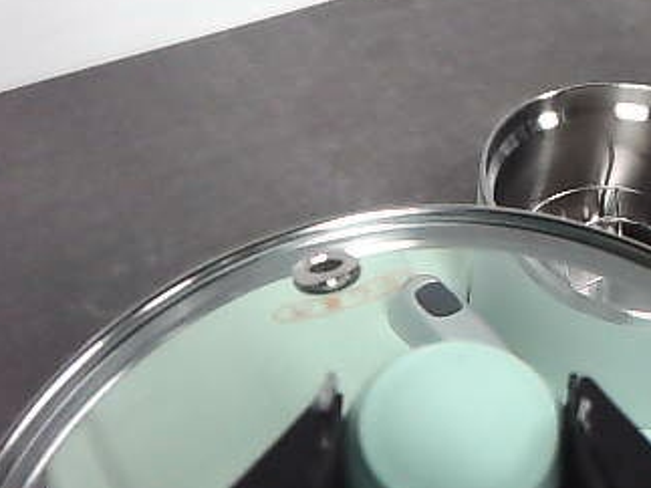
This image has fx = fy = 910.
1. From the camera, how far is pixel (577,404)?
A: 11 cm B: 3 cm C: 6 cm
A: 11 cm
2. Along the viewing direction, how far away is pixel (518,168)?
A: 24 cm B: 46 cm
B: 46 cm
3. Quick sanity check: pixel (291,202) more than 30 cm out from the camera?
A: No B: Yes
B: Yes
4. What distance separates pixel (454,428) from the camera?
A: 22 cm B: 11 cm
B: 11 cm
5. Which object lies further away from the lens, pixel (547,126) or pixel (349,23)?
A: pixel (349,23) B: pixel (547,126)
A: pixel (349,23)
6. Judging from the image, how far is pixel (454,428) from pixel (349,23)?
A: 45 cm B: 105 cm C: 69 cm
C: 69 cm
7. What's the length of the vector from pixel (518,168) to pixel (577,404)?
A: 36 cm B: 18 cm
A: 36 cm
